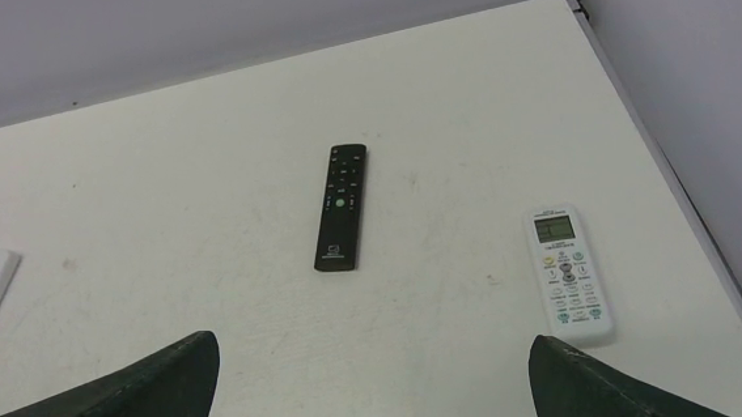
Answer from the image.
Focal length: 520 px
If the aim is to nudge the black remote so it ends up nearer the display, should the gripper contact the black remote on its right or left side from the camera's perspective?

left

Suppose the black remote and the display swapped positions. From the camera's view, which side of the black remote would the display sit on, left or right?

left

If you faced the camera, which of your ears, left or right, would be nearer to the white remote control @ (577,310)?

left

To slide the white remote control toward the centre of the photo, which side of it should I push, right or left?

right

